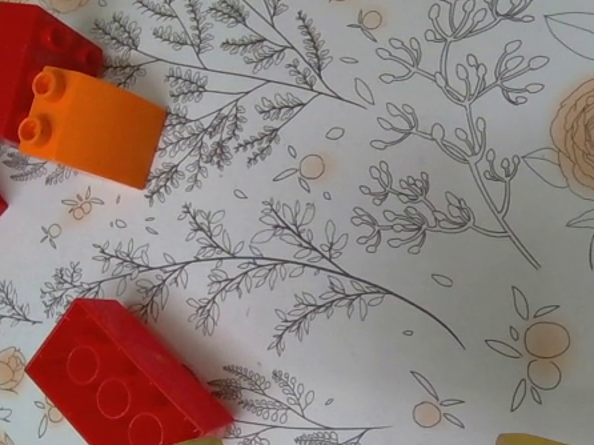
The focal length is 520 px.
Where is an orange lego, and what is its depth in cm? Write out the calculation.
Position in the image: (88, 125)
Edges: (78, 168), (105, 81)
Span in pixels = √((105 - 78)² + (168 - 81)²) = 91 px
True span ≈ 3.1 cm
Depth = focal length · true span / span in pixels = 520 · 3.1 / 91 = 17.7 cm
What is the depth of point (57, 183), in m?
0.206
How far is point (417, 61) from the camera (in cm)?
17.3
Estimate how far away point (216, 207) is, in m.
0.187
